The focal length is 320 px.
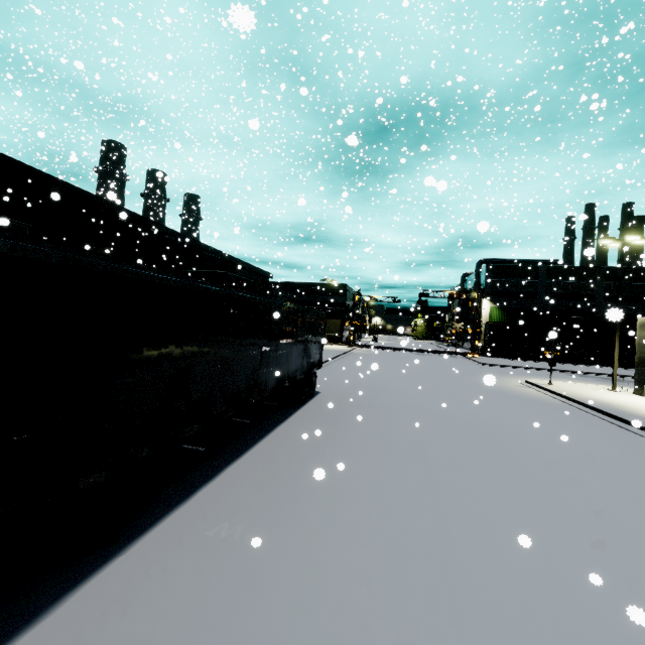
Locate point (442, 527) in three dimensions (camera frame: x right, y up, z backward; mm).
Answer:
(2067, -3520, -5535)

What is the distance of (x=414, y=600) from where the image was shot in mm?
4000

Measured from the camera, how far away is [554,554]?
16.5 ft

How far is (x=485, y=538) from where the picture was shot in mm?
5320

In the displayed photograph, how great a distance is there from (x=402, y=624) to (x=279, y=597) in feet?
4.78

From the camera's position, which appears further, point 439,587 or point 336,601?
point 439,587

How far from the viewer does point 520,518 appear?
19.6 feet

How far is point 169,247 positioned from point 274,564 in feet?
97.8

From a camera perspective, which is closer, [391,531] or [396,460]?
[391,531]

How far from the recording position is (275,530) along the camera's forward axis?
5.18m

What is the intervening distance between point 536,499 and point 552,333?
3.58m

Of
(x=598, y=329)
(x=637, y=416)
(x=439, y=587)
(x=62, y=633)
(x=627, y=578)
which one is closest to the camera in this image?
(x=62, y=633)

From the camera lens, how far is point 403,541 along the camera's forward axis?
16.8 feet

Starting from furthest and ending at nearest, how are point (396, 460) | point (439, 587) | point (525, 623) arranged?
1. point (396, 460)
2. point (439, 587)
3. point (525, 623)

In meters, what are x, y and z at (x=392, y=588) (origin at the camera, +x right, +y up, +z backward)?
(0.91, -3.44, -4.18)

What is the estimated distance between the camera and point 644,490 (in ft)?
24.6

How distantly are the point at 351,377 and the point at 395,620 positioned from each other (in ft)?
58.2

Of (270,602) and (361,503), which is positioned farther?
(361,503)

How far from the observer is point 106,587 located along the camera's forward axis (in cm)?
391

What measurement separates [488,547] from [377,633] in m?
2.56

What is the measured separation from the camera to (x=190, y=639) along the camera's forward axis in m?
3.33

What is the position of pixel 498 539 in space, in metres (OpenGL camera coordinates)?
(2.90, -3.58, -5.32)

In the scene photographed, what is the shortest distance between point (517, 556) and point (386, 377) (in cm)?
1754
